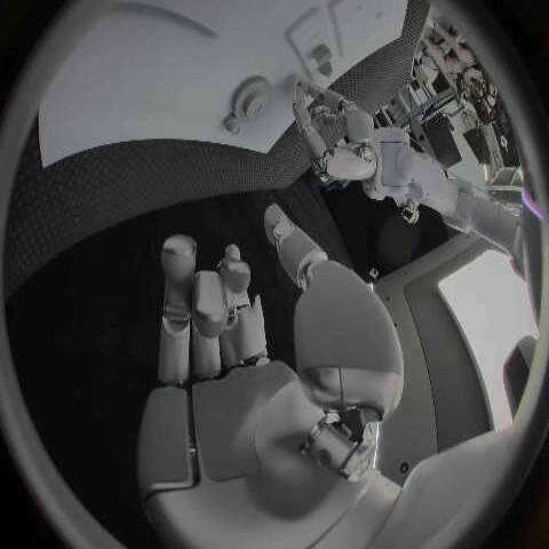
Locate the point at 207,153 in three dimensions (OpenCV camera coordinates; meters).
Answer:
(-0.106, -0.161, 0.216)

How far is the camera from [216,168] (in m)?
0.27

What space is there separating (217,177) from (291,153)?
0.25m

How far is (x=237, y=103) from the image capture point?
0.15 m

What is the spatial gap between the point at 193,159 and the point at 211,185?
10.4cm

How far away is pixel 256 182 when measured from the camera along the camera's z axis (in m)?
0.46

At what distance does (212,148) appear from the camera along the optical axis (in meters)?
0.21

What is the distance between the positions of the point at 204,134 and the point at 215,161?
0.251 ft

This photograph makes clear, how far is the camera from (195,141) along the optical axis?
0.573ft

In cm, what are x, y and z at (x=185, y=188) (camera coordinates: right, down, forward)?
(-16.1, -13.0, 24.9)

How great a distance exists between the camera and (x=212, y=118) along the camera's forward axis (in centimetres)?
15.7

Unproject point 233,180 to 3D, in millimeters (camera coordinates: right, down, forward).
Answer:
(-92, -189, 355)

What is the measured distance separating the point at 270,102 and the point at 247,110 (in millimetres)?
66

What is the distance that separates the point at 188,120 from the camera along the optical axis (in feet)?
0.45

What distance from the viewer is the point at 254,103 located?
0.504ft

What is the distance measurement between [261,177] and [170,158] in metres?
0.33

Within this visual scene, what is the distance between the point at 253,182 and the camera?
0.44 meters

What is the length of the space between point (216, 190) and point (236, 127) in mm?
183
